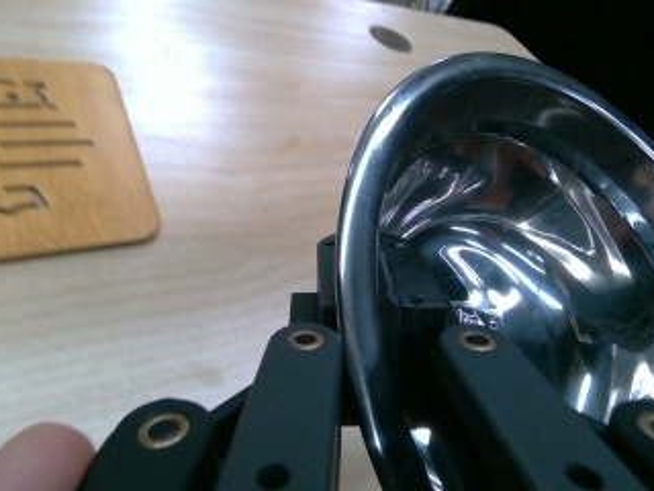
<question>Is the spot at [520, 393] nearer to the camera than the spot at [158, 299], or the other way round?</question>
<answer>The spot at [520, 393] is nearer.</answer>
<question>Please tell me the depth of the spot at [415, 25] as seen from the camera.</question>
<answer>It's roughly 50.9 cm from the lens.</answer>
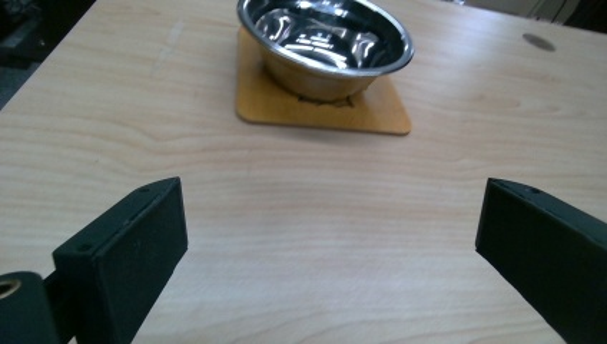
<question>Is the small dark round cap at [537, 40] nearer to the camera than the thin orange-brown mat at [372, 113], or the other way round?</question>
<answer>The thin orange-brown mat is nearer.</answer>
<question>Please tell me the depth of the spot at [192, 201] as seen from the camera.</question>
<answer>It's roughly 17.5 cm from the lens.</answer>
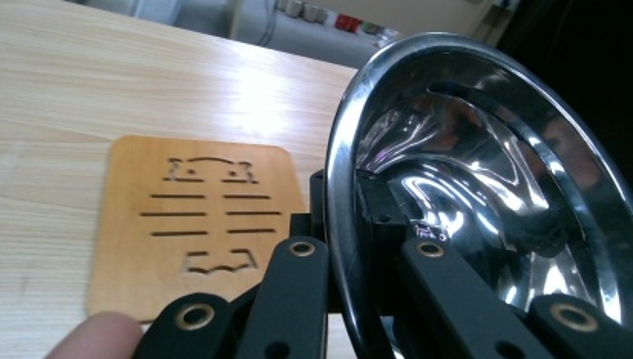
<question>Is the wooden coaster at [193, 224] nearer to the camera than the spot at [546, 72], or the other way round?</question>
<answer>The wooden coaster at [193, 224] is nearer.</answer>
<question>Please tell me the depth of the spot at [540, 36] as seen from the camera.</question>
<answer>It's roughly 126.4 cm from the lens.</answer>
